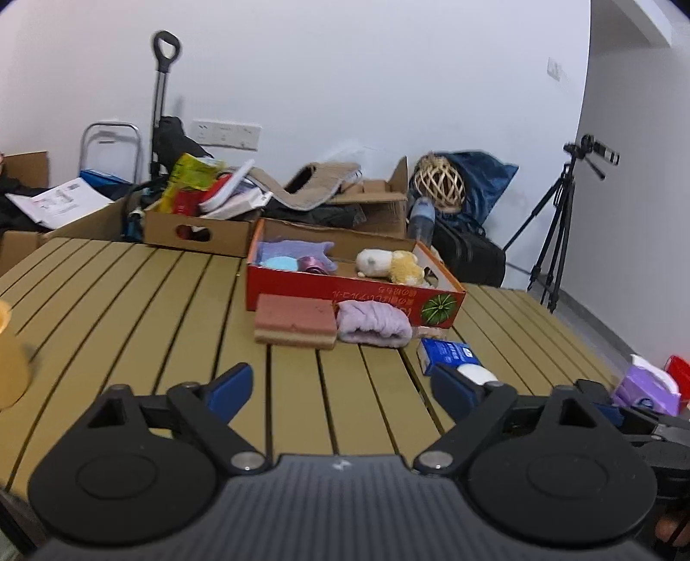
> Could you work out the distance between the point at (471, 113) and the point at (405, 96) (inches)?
about 11.3 inches
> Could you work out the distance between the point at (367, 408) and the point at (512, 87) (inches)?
about 54.9 inches
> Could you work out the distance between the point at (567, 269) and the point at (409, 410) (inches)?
about 100.2 inches
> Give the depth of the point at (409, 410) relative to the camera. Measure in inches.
about 13.1 inches
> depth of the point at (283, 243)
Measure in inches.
about 23.9 inches
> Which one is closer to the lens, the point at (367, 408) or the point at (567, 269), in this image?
the point at (367, 408)
